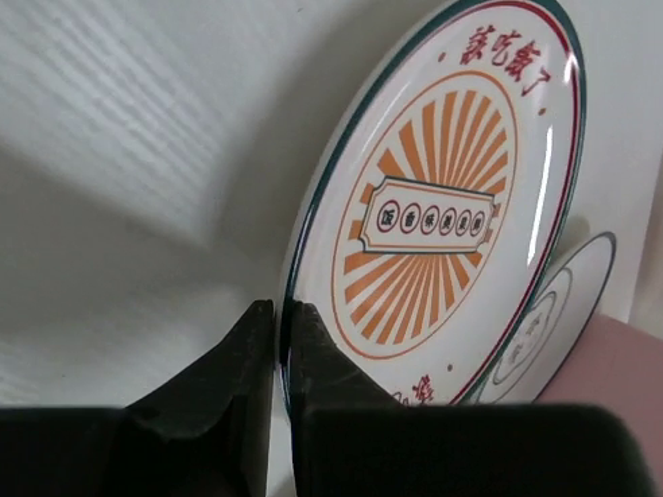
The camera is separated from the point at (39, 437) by 3 centimeters.
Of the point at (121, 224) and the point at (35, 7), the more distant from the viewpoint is the point at (121, 224).
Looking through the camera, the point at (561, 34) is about 20 centimeters away.
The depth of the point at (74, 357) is 12 centimeters.
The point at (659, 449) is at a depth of 40 centimeters.
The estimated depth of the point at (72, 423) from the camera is 3 centimeters.
